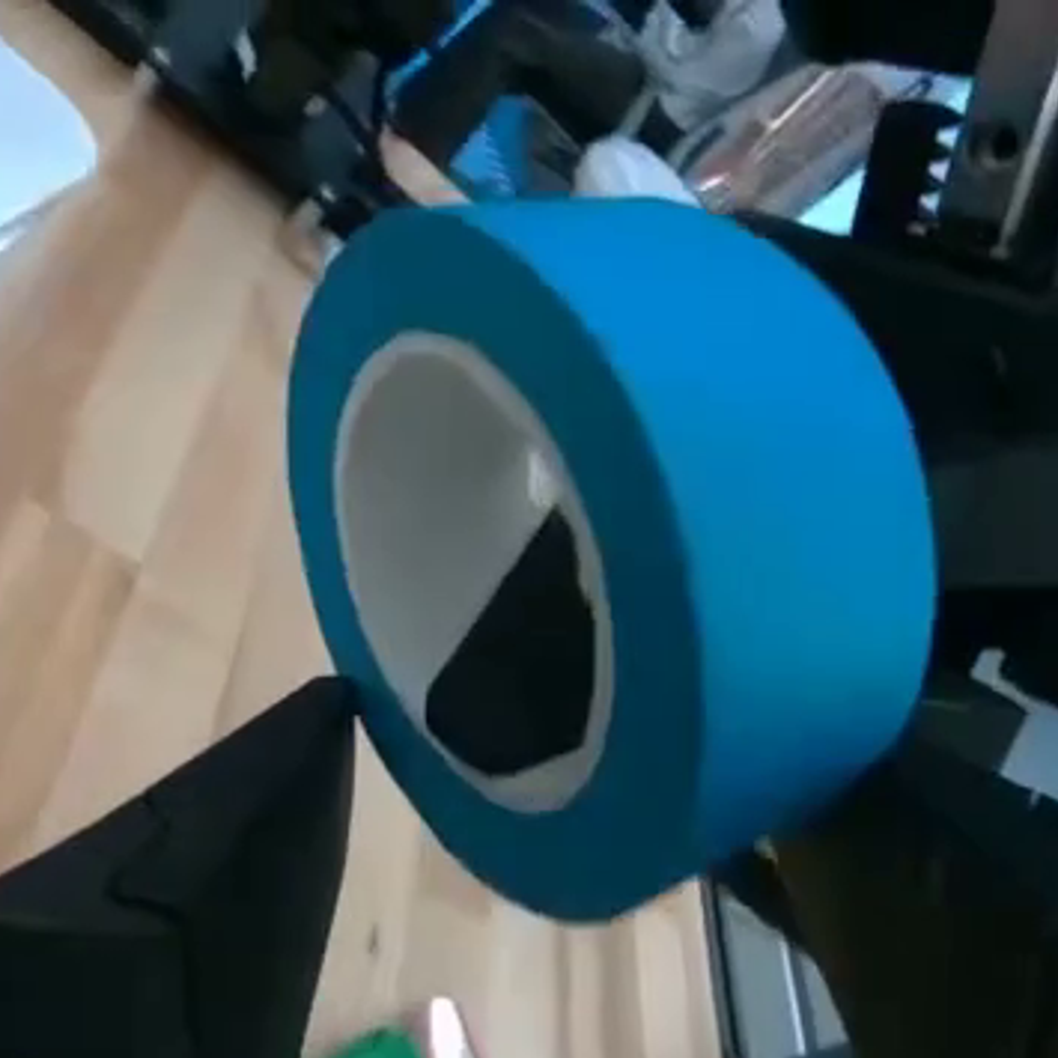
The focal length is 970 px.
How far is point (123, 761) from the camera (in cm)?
30.2
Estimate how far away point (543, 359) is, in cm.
6.8
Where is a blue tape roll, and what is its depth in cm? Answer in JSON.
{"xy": [669, 356], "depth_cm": 6.5}
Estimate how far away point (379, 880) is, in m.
0.349
